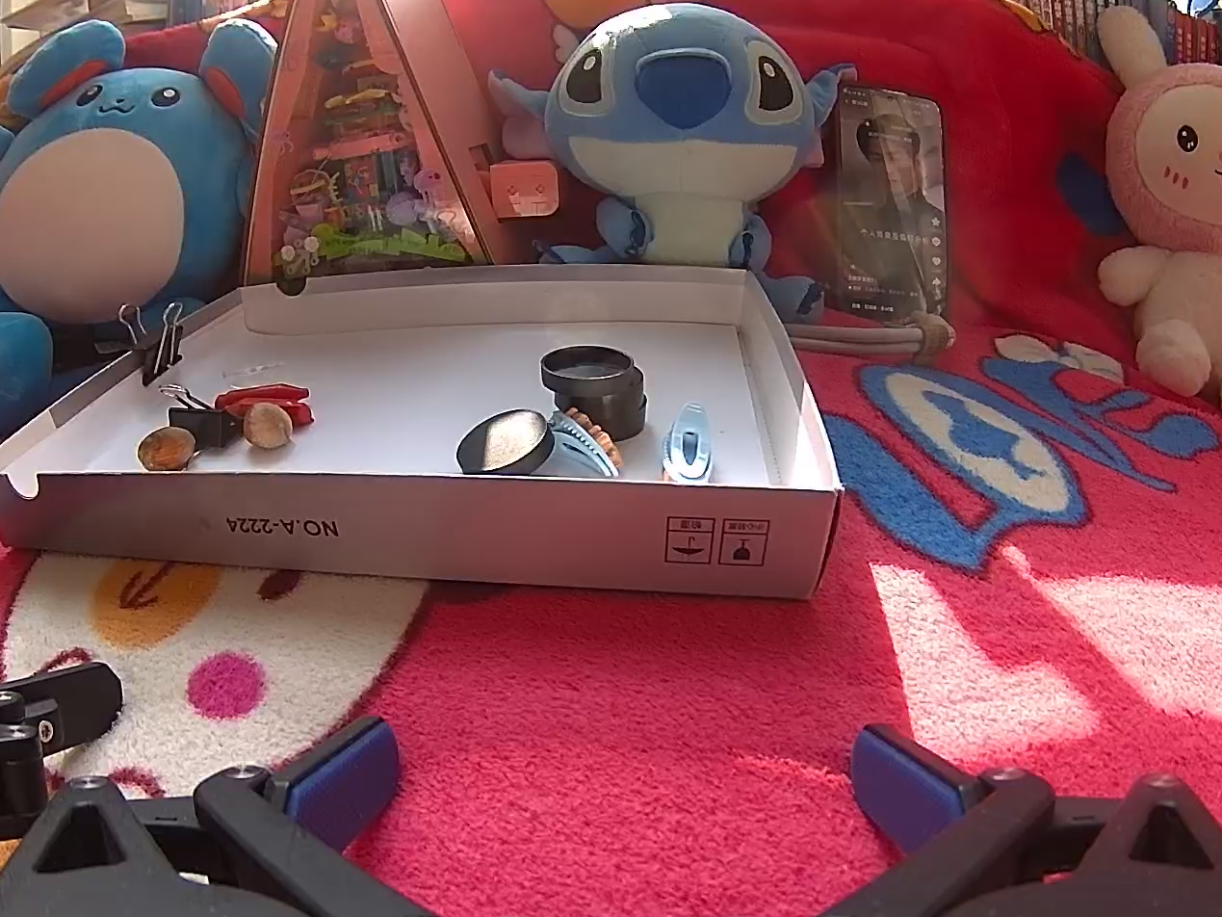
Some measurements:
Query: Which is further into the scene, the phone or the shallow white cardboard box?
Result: The phone is deeper.
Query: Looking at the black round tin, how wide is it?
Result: My estimate is 4.3 centimeters.
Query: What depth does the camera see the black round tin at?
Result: 24.4 centimeters or so.
